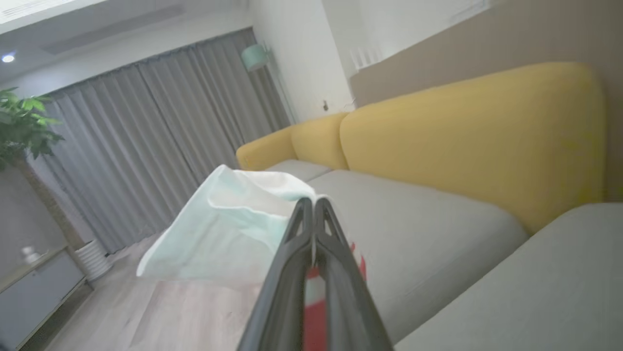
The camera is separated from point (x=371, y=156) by 131.9 centimeters.
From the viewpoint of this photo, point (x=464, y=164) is 79.1 centimeters away.
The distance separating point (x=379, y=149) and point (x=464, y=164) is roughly 47.3 centimeters.
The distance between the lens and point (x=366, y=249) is 69.4 centimeters.
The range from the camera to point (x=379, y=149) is 122.0 centimeters.
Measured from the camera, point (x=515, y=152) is 63.3 centimeters away.
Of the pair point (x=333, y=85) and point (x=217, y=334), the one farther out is point (x=333, y=85).
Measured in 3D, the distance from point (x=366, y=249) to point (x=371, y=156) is 73.5 centimeters.
